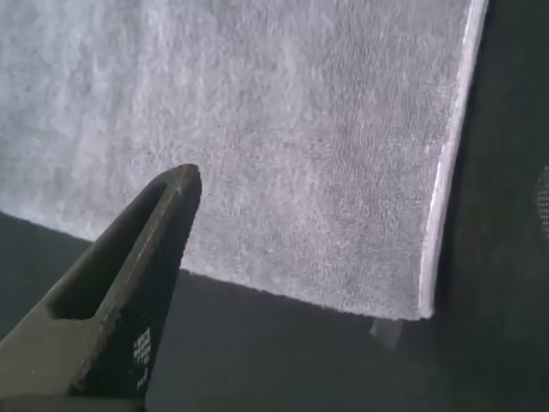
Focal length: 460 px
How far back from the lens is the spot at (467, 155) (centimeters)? About 19.3 centimeters.
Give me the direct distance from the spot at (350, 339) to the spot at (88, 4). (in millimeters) About 216 millimeters.
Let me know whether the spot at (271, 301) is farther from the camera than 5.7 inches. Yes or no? Yes.
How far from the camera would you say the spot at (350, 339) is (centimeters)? About 22.6 centimeters.
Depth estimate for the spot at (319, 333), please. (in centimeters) About 23.1 centimeters.
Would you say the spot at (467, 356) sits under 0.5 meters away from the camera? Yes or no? Yes.
